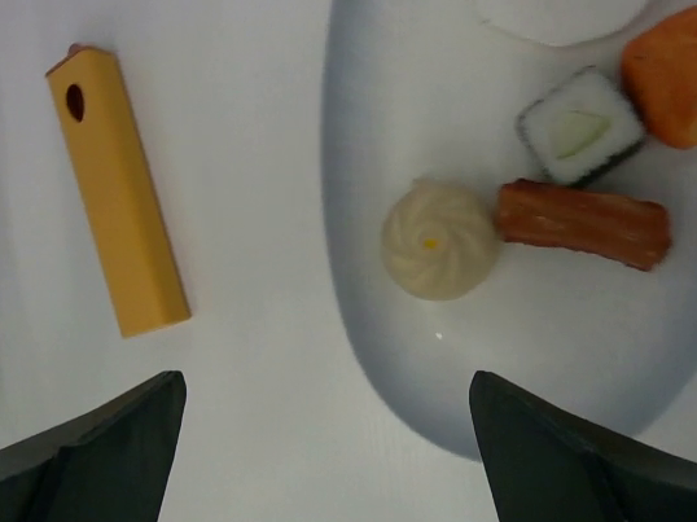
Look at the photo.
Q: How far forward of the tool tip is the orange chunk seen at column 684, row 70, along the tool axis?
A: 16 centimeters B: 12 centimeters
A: B
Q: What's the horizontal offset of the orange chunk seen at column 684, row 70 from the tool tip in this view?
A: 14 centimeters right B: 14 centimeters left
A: A
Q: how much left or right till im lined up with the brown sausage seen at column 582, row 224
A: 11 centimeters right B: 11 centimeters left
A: A
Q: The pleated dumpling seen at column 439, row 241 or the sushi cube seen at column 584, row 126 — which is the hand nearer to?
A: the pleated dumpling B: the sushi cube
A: A
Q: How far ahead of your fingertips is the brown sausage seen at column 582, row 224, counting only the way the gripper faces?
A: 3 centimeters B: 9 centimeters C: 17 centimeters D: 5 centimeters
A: B
